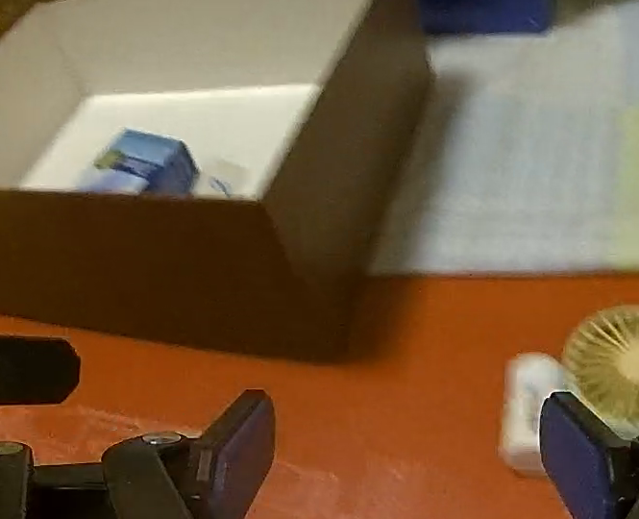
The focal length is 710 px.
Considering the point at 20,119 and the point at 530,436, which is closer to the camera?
the point at 530,436

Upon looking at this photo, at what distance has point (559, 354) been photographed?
0.329 m

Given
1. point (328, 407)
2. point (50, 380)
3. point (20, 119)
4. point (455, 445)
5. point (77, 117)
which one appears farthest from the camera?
point (77, 117)

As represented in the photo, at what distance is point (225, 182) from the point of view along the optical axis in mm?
418

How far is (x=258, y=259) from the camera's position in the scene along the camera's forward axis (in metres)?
0.312

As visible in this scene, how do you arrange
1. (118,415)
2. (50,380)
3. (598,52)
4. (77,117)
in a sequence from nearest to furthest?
(50,380) < (118,415) < (598,52) < (77,117)

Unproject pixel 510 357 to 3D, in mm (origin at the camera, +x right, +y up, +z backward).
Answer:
(92, -48, -336)

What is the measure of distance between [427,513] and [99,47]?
47.5 centimetres

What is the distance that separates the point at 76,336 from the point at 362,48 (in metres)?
0.246

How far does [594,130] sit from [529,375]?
20.2cm

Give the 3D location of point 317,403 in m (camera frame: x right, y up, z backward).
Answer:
(-0.002, -0.071, -0.352)

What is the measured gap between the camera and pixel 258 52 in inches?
21.01

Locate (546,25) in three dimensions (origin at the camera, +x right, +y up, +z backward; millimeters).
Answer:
(172, 180, -510)

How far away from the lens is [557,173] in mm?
409

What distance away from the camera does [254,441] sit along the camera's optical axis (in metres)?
0.122

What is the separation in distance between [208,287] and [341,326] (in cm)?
7.3

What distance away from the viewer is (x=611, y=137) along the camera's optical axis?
41.6 centimetres

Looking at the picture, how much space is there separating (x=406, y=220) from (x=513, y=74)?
0.157 m

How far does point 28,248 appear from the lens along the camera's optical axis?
379mm

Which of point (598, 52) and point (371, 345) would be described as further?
point (598, 52)

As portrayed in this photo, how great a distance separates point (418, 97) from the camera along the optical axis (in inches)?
18.41

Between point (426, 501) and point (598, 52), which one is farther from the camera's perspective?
point (598, 52)

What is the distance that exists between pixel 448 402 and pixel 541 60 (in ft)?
0.938
